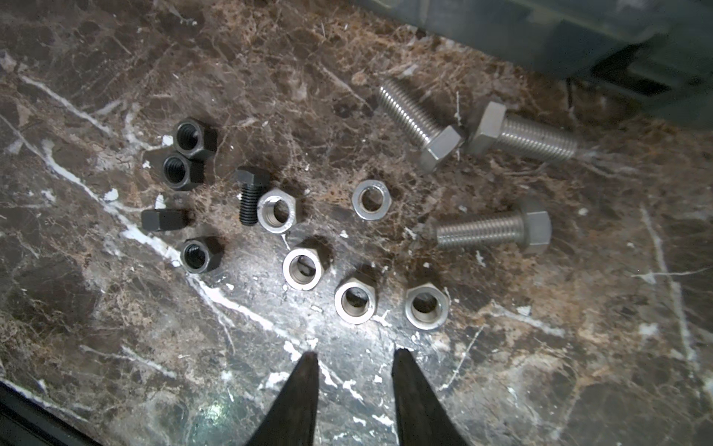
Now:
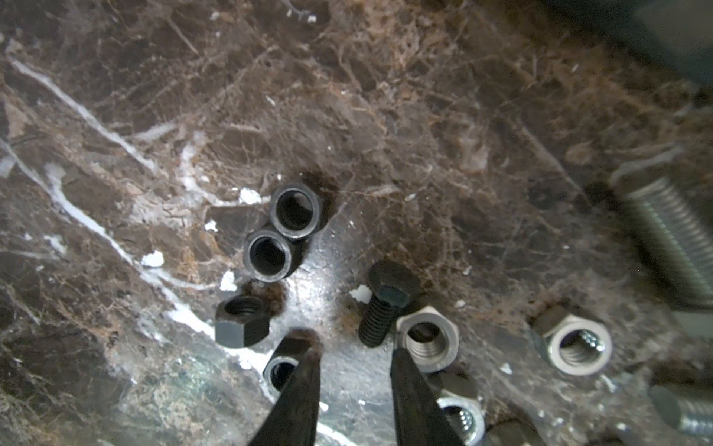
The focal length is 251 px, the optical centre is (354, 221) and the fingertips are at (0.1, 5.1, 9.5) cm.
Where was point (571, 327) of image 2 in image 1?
[362, 186]
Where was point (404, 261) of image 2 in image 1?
[268, 168]
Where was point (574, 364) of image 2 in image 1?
[372, 212]
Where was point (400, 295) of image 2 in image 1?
[248, 175]
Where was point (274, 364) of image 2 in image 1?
[185, 247]
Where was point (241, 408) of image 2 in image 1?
[176, 299]
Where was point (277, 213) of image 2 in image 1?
[177, 142]
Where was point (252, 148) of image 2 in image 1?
[167, 108]
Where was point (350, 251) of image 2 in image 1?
[233, 167]
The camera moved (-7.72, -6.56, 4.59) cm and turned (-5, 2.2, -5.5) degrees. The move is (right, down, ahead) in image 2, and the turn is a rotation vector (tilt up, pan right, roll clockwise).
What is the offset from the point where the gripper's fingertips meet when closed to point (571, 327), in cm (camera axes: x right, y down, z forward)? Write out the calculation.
In image 1: (362, 186)
Lens distortion: small
Corrected for the turn = (362, 186) rotated by (5, -2.2, 5.5) degrees = (357, 164)
Shift in x = 357 - 571 = -214 px
Pixels from centre = 357 - 354 = 3 px
Depth = (focal length · move right - pixels from centre · move ahead) / shift = (251 · (-7.72) - 3 · 4.59) / (-214) = (-1937.72 - 13.77) / (-214) = -1951.49 / (-214) = 9.1 cm
Right of the camera ≈ 7.9 cm
Down from the camera ≈ 3.6 cm
Offset = (right, down, depth) - fingertips = (7.9, 3.6, 9.1) - (0.1, 5.1, 9.5) = (7.8, -1.5, -0.4) cm
Is that point where the fingertips would close? no
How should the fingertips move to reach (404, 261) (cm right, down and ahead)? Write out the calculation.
In image 1: (268, 168)
Lens distortion: small
Corrected for the turn = (268, 168) rotated by (5, -2.2, 5.5) degrees = (262, 135)
Shift in x = 262 - 404 = -142 px
Pixels from centre = 262 - 354 = -92 px
Depth = (focal length · move right - pixels from centre · move ahead) / shift = (251 · (-7.72) - (-92) · 4.59) / (-142) = (-1937.72 - (-422.28)) / (-142) = -1515.44 / (-142) = 10.7 cm
Right of the camera = (x - centre x) · depth / focal length = (404 - 354) · 10.7 / 251 = 2.1 cm
Down from the camera = (y - centre y) · depth / focal length = (261 - 221) · 10.7 / 251 = 1.7 cm
Offset = (right, down, depth) - fingertips = (2.1, 1.7, 10.7) - (0.1, 5.1, 9.5) = (2.0, -3.4, 1.2) cm
Is that point where the fingertips would close? no
